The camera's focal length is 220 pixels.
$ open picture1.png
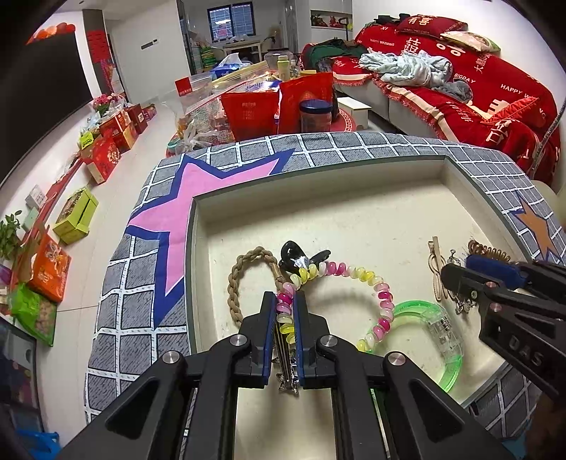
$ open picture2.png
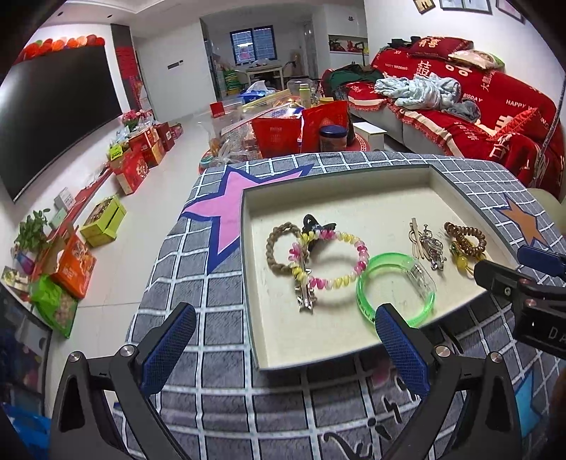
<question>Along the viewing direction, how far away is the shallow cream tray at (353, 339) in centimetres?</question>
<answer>15.7</answer>
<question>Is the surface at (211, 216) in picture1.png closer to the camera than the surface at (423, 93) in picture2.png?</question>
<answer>Yes.</answer>
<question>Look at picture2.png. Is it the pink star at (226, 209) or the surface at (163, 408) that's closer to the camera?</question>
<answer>surface at (163, 408)</answer>
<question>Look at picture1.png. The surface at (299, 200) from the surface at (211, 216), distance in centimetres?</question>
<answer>8.0</answer>
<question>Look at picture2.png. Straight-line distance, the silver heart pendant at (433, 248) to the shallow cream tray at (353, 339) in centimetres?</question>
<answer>12.8</answer>
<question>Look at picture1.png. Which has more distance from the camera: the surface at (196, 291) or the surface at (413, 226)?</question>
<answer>surface at (413, 226)</answer>
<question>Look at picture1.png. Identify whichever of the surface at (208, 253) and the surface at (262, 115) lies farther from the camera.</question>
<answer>surface at (262, 115)</answer>
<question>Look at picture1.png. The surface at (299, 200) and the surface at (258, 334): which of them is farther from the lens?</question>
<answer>surface at (299, 200)</answer>
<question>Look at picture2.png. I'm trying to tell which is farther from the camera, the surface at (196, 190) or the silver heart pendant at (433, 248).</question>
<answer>surface at (196, 190)</answer>
